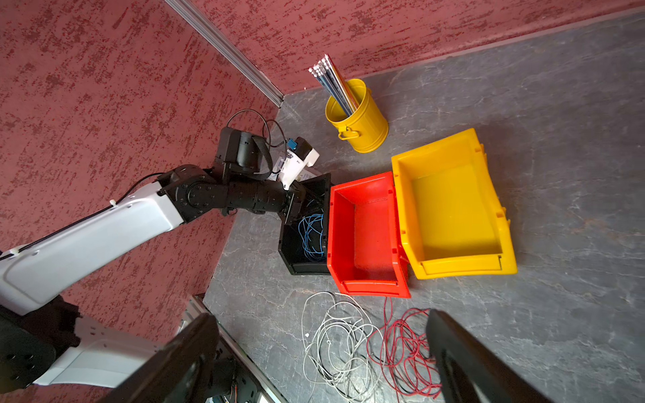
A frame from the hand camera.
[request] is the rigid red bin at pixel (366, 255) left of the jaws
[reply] no
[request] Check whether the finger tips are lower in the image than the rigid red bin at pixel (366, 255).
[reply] Yes.
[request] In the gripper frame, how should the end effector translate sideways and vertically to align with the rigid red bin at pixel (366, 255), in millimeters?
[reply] You'd move 89 mm right and 197 mm down.
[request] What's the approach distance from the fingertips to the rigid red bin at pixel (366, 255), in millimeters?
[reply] Something like 278 mm.
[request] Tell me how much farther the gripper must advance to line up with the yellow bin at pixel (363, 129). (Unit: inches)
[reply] Estimated 15.8 in.
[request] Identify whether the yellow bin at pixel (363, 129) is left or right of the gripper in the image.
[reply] Pretty sure it's right.
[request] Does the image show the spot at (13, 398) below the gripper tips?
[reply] Yes.
